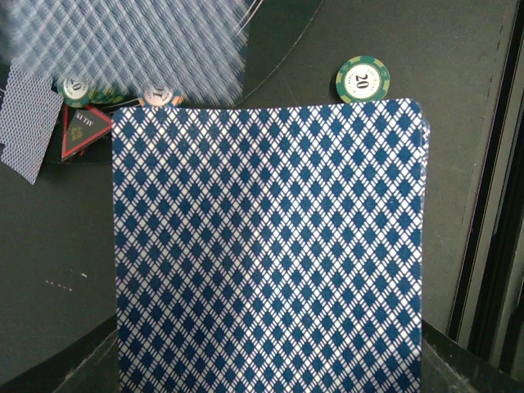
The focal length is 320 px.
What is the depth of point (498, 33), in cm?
23.9
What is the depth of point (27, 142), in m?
0.301
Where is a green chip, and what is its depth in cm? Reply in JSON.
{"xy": [363, 78], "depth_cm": 24.6}
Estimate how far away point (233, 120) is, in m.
0.068
